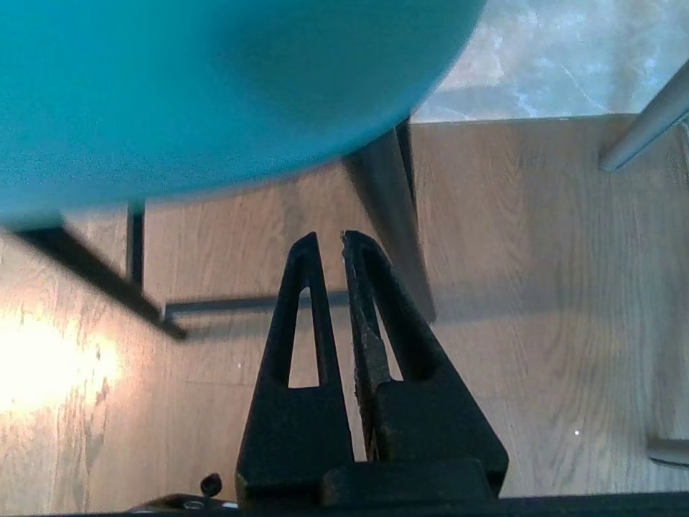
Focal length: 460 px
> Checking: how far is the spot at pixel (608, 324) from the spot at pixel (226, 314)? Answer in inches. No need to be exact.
23 inches
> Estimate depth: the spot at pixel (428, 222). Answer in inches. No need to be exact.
30 inches
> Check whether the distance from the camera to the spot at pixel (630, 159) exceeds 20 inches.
yep
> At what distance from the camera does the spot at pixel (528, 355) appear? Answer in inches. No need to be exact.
27 inches
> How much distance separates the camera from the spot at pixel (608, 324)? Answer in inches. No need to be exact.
27 inches
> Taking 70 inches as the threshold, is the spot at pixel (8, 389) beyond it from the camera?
nope
